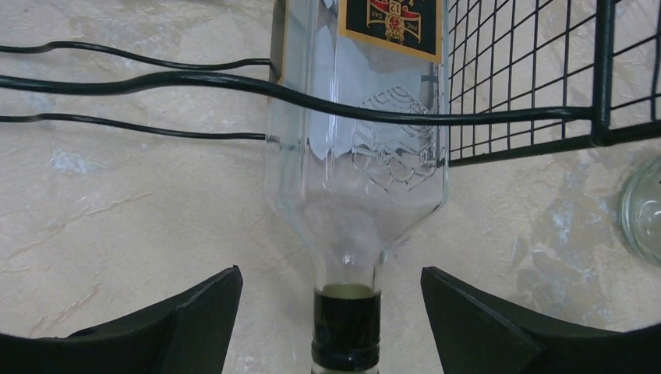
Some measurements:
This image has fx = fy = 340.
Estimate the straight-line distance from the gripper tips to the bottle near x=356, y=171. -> 5.0 cm
